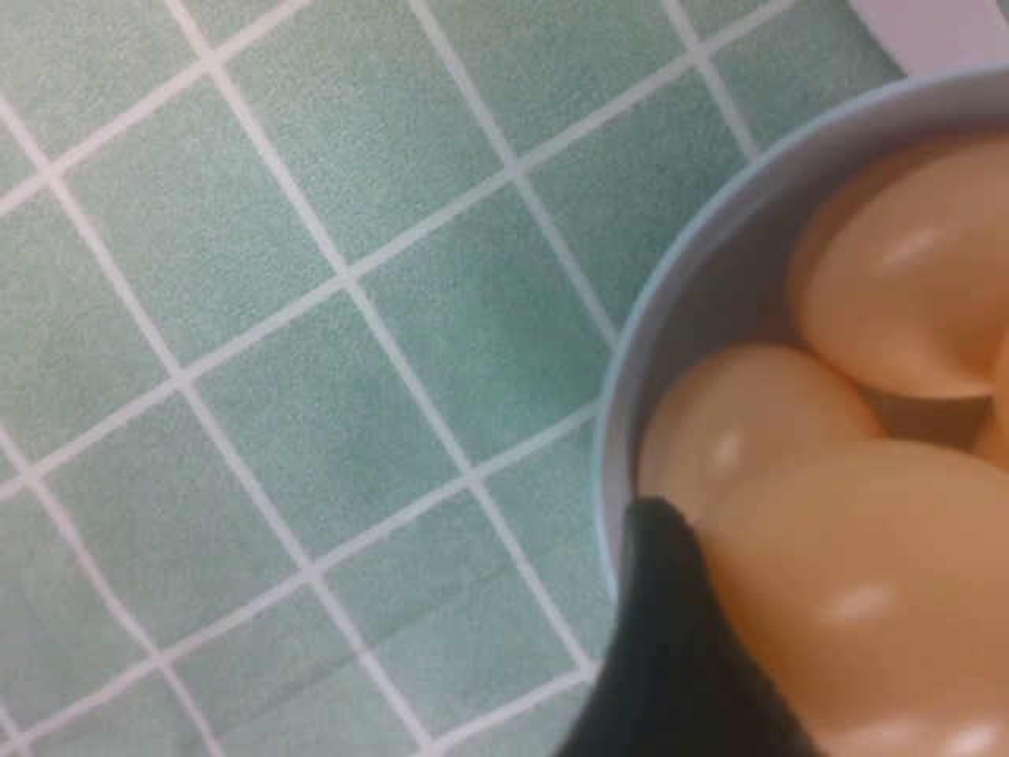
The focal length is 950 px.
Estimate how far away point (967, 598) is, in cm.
9.9
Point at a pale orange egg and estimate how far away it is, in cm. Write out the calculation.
Pixel: (902, 303)
Endpoints: (901, 175), (901, 393)
Size in pixels = 393 - 175 = 218 px
True size: about 3.4 cm
Distance = focal length * true size / size in pixels = 950 * 3.4 / 218 = 14.8 cm
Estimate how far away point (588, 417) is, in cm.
19.1
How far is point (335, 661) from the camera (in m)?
0.205
